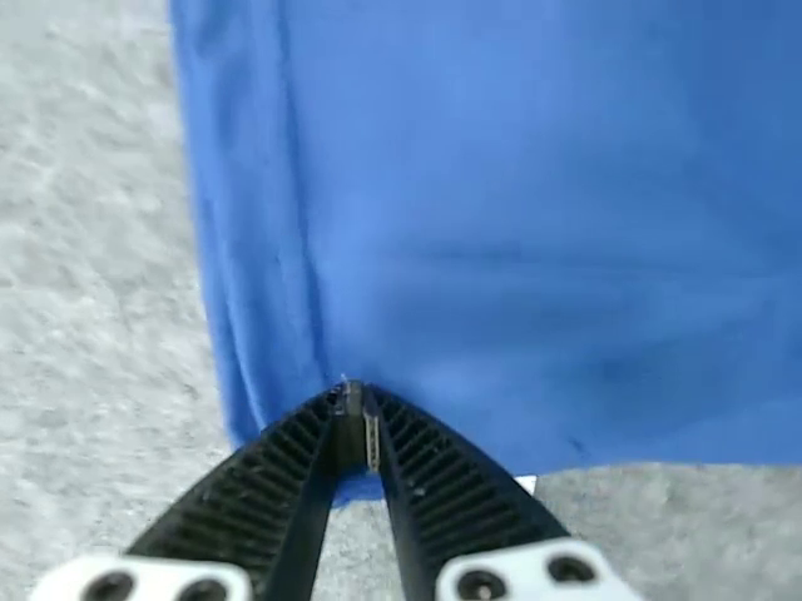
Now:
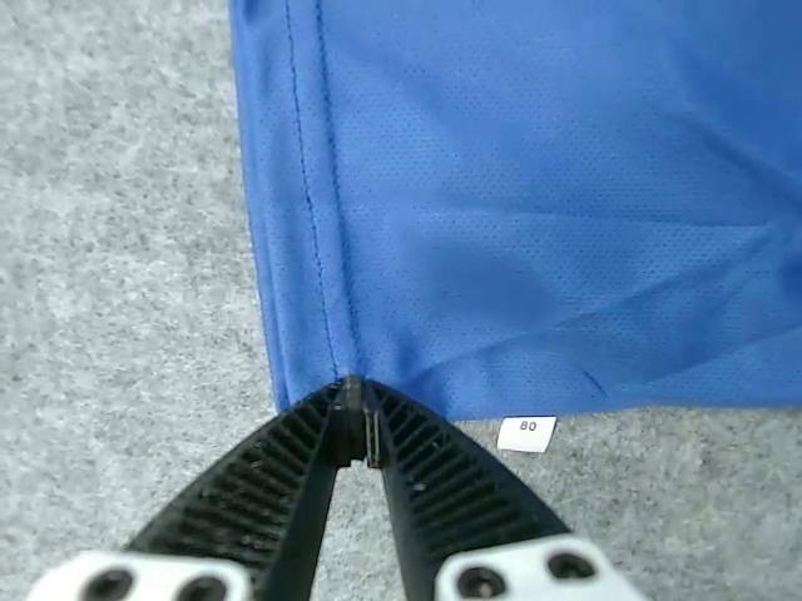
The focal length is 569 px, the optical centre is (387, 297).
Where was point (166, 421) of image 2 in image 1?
[103, 462]
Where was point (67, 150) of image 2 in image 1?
out of view
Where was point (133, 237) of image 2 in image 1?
[55, 272]
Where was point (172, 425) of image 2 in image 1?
[110, 466]
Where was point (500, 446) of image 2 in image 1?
hidden
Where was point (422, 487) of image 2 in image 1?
on the gripper
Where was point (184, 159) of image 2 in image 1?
[110, 187]
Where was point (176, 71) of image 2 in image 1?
[93, 86]
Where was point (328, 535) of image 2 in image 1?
hidden
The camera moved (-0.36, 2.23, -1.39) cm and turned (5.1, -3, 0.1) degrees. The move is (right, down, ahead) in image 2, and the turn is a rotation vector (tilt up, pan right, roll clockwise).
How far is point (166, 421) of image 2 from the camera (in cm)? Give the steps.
Match in image 1: (103, 462)
Lens distortion: small
Without the rotation = (103, 462) rotated by (-5.1, 3, -0.1) degrees = (132, 514)
Shift in y = 514 − 421 = 93 px
Pixels from centre = 514 − 297 = 217 px
Depth = (focal length × move down − pixels from centre × move ahead) / shift = (569 × 2.23 − 217 × (-1.39)) / 93 = (1268.87 − (-301.63)) / 93 = 1570.5 / 93 = 16.9 cm
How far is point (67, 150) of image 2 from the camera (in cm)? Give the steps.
Match in image 1: out of view, so can't triangulate
Depth ≈ 14.9 cm
